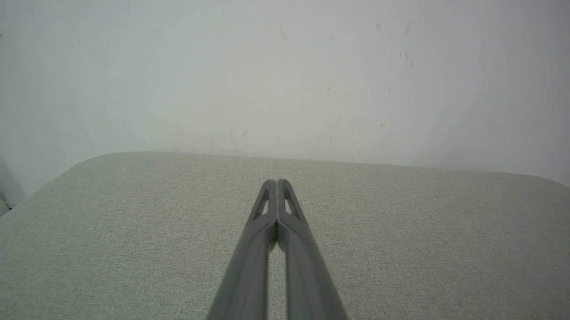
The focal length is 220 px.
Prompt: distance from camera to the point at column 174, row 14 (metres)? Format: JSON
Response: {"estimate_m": 0.449}

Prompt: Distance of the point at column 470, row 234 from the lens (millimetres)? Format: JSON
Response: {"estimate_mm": 276}

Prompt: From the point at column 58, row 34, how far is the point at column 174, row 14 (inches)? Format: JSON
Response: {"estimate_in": 11.1}

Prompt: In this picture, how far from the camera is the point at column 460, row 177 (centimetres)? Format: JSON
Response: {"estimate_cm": 42.4}

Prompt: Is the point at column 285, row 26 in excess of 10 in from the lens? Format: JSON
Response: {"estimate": true}

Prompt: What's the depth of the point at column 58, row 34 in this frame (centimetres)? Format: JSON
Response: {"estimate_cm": 46.3}

